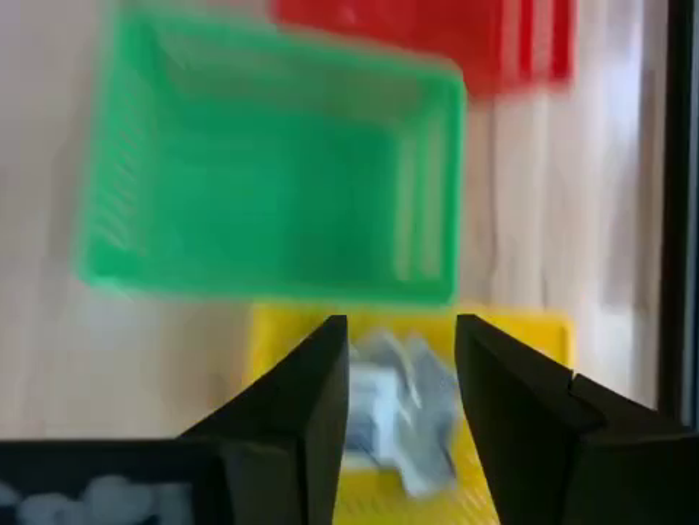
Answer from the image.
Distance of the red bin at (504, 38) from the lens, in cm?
about 27.8 centimetres
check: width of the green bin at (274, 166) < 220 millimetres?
yes
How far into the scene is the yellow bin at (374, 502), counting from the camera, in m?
about 0.255 metres
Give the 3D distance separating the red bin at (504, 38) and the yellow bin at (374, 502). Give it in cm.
about 27.1 centimetres
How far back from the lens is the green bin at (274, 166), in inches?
about 9.9 inches
